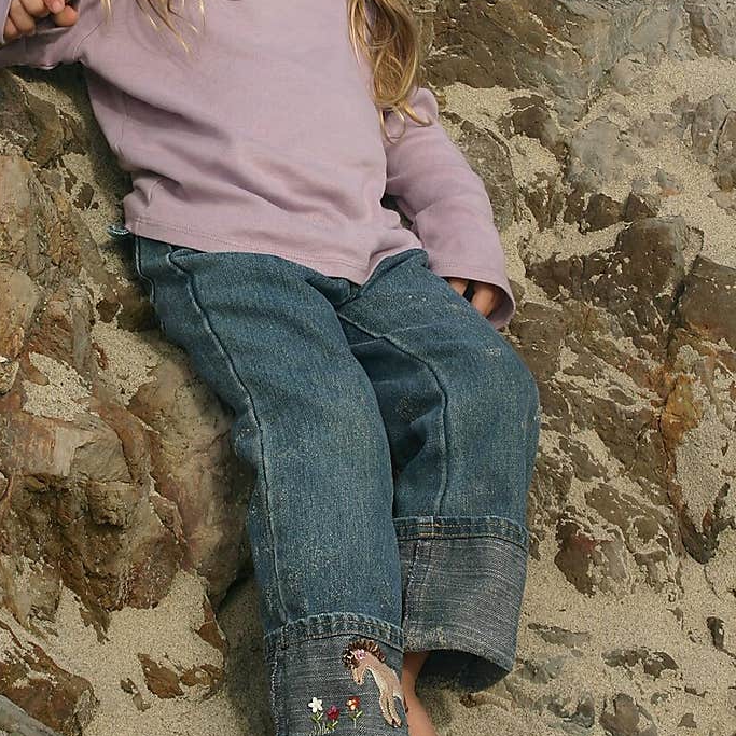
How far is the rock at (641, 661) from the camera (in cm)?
328.3
